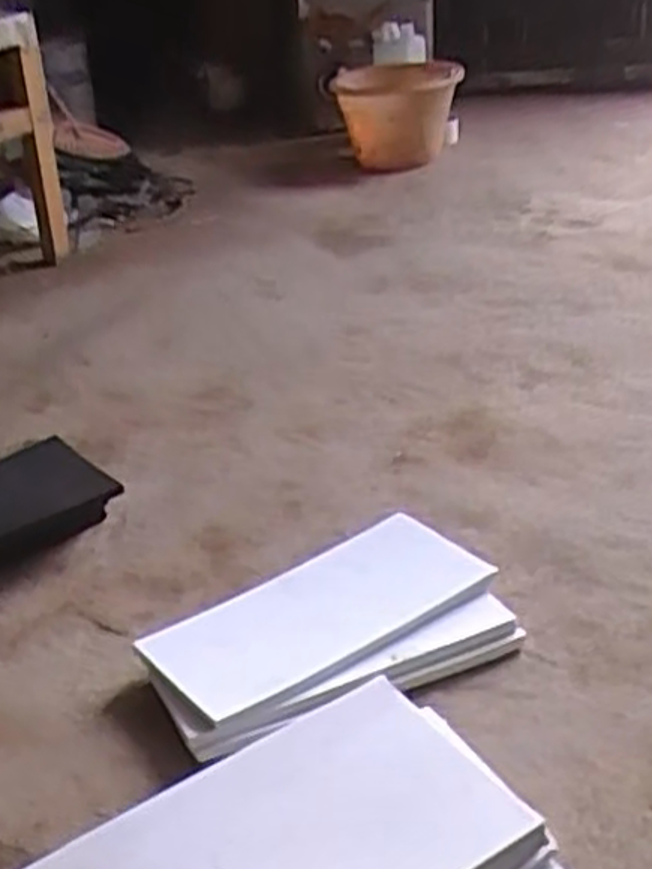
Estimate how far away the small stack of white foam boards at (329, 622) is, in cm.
81.0
